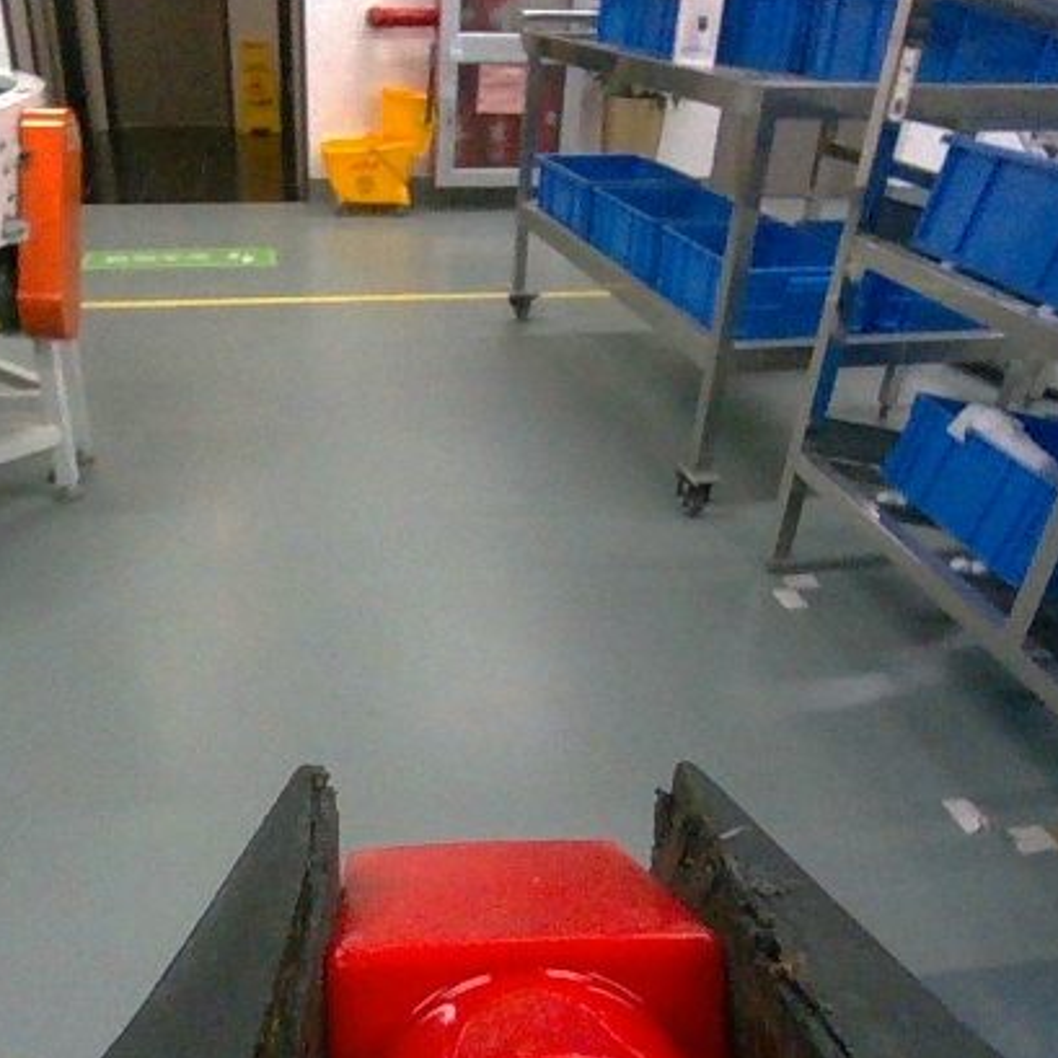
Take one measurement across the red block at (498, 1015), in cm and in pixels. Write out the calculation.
True span ≈ 3.1 cm
Opposite edges: (332, 1015), (723, 1015)
Span in pixels = 723 - 332 = 391 px
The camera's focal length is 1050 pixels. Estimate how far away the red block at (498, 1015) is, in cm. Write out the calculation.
Distance = focal length × true span / span in pixels = 1050 × 3.1 / 391 = 8.3 cm
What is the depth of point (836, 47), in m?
2.140
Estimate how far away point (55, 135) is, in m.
1.976
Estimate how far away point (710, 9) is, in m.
2.346
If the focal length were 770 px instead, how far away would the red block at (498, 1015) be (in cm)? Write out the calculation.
Distance = focal length × true span / span in pixels = 770 × 3.1 / 391 = 6.1 cm
